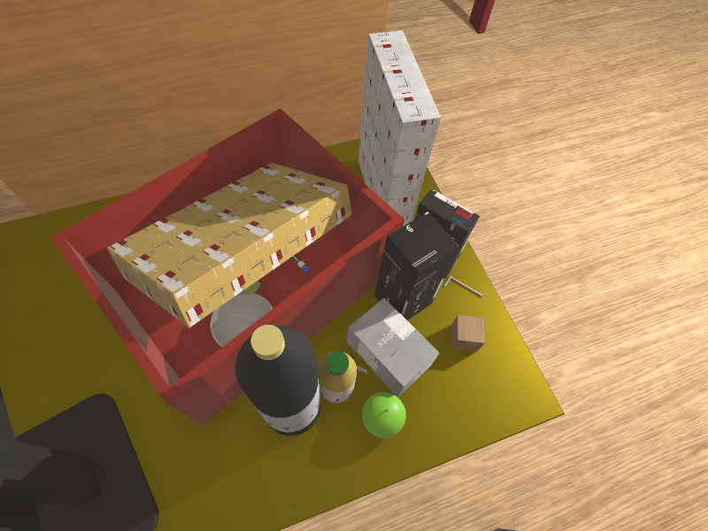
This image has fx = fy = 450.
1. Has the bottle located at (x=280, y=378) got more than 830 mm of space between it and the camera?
no
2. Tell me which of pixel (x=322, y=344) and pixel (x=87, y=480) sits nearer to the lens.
It's pixel (x=87, y=480).
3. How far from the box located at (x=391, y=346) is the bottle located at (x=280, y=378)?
Roughly 260 mm in a straight line.
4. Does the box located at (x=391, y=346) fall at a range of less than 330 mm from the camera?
no
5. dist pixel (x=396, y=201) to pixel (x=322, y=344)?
They're about 270 mm apart.
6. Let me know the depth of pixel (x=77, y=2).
It's 723 mm away.
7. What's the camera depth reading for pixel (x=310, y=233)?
Maybe 671 mm.
